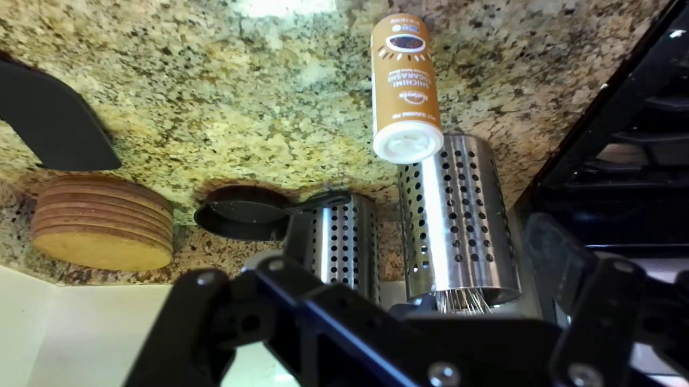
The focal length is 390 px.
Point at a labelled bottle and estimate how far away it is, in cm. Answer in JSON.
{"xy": [406, 81], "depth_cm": 27.5}
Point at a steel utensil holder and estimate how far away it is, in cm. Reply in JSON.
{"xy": [457, 214], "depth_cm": 41.0}
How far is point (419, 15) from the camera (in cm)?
31.8
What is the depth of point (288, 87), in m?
0.390
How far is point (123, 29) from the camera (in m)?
0.326
